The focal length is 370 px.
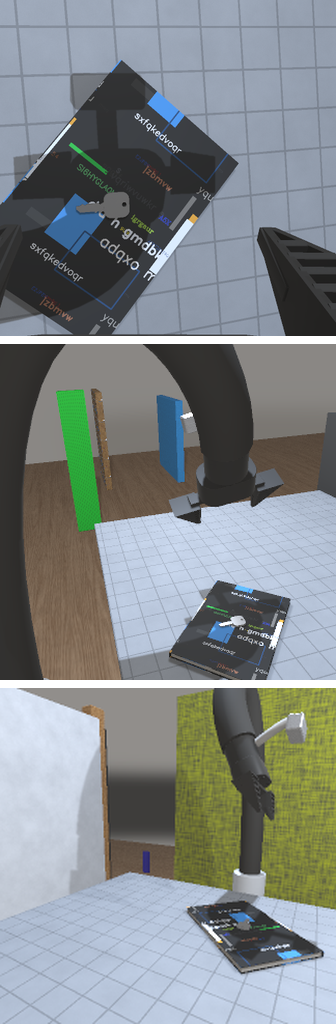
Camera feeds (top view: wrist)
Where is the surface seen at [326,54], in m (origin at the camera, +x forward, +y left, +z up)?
(0.371, -0.154, 0.111)

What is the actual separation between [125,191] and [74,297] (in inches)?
3.80

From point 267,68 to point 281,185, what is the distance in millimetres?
112

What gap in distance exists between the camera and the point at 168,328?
0.335m

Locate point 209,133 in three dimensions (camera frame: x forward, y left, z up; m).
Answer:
(0.340, -0.038, 0.032)

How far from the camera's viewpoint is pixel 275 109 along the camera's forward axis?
35.8 centimetres

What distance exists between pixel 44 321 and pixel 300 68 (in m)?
0.326

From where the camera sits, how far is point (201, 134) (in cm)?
32.7

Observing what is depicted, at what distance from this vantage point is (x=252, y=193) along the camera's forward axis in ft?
1.161

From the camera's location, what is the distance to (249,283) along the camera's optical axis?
1.168ft

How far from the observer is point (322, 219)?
377mm

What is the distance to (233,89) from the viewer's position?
13.57 inches

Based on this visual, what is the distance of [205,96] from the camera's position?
0.337 m

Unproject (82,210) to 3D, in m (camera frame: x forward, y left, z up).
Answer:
(0.297, 0.070, -0.034)

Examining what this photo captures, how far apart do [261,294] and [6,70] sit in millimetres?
303

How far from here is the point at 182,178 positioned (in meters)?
0.323
